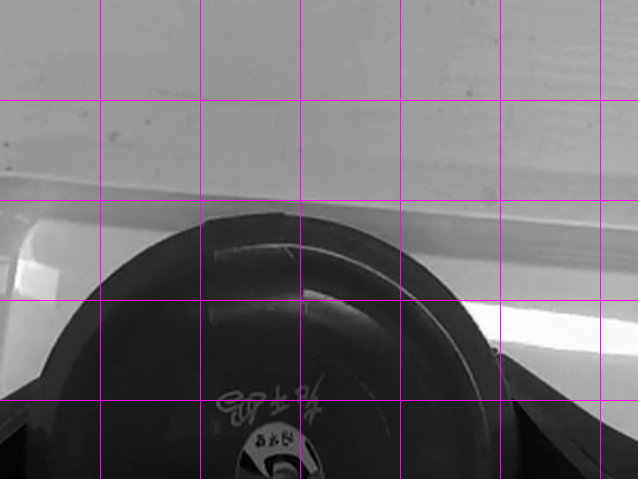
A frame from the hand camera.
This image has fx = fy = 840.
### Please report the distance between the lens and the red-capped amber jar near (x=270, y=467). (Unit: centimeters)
10.7

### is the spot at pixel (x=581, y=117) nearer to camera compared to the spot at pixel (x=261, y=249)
No.

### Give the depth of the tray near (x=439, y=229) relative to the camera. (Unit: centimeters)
23.9

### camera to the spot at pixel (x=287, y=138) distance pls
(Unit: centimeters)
27.9

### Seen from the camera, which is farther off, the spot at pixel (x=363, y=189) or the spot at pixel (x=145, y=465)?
spot at pixel (x=363, y=189)

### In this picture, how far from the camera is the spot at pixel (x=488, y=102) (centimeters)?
27.3

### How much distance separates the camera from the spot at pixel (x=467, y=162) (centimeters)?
27.0

